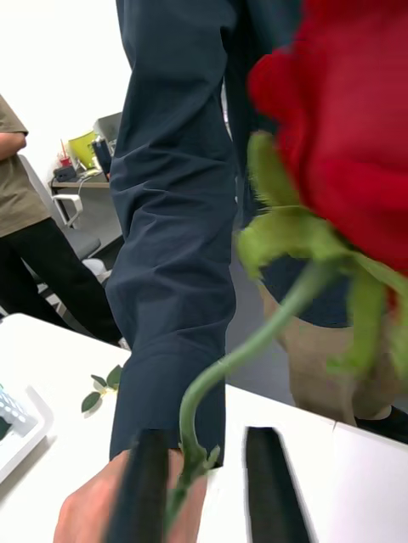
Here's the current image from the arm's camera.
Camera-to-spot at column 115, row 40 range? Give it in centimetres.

242 cm

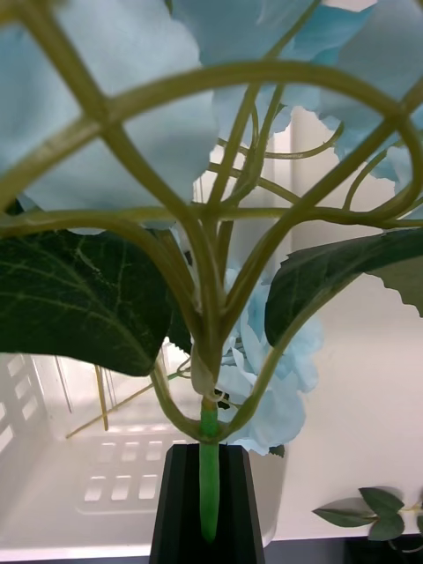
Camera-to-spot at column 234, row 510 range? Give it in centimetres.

8 cm

